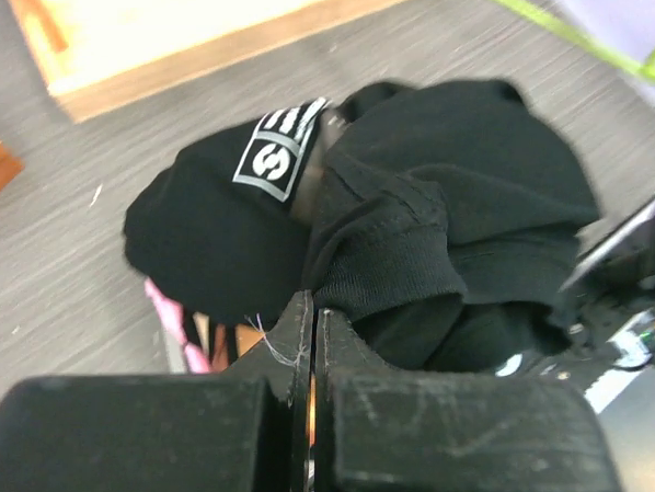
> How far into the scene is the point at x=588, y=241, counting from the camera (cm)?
52.4 cm or so.
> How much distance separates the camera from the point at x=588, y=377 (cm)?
The camera is 46.8 cm from the point at x=588, y=377.
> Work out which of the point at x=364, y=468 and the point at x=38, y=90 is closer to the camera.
Going with the point at x=364, y=468.
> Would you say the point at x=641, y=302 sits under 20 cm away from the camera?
no
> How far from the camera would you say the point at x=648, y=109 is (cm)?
Roughly 59.4 cm.
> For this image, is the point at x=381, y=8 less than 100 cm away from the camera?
yes
